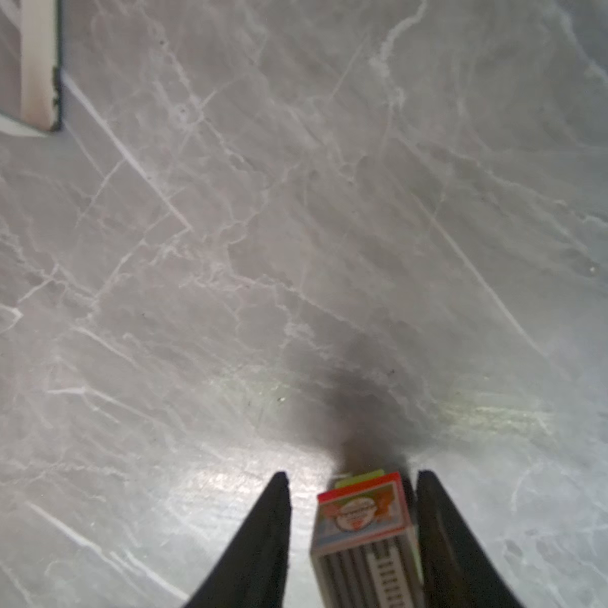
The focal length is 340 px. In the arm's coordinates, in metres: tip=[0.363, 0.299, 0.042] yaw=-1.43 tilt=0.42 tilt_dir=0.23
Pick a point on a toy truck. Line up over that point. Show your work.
Toy truck: pixel (365, 530)
Going straight down, the gripper lands at: (359, 444)
Gap right in the image ≈ 0.003 m
Gap up in the image ≈ -0.010 m
Image right, in the arm's axes = (cos(yaw), sin(yaw)) = (cos(-1.43), sin(-1.43)) = (0.140, -0.990)
Image up, in the arm's axes = (-sin(yaw), cos(yaw)) = (0.990, 0.140)
Move = gap right × image right + gap up × image up = 0.003 × (0.140, -0.990) + (-0.010) × (0.990, 0.140) = (-0.009, -0.004) m
Target = tip + move = (0.363, 0.299) + (-0.009, -0.004) = (0.354, 0.295) m
Length of the move = √((-0.009)² + (-0.004)²) = 0.010 m
Lined up before the move (within 0.02 m)? 0.010 < 0.02, so yes
